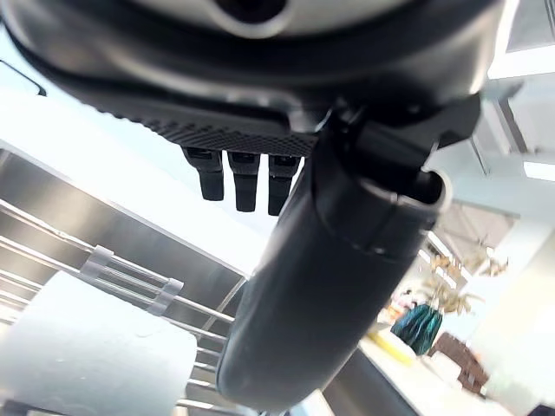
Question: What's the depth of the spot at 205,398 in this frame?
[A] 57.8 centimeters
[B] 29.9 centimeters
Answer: [B] 29.9 centimeters

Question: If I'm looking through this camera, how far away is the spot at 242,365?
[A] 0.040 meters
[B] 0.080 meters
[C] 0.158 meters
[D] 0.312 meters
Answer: [B] 0.080 meters

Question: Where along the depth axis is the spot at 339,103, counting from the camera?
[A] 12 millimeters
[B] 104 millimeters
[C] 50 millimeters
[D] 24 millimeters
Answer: [C] 50 millimeters

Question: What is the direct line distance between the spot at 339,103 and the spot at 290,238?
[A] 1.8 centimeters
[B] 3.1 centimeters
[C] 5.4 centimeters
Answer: [B] 3.1 centimeters

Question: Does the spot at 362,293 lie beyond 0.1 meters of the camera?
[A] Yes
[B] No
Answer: [B] No

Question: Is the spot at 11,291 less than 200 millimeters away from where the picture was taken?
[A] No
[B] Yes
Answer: [A] No

